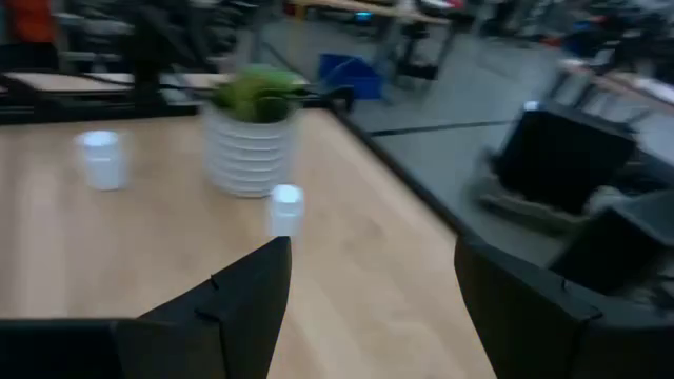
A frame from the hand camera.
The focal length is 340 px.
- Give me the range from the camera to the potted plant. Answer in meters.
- 0.431 metres.
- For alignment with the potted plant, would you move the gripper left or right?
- Left.
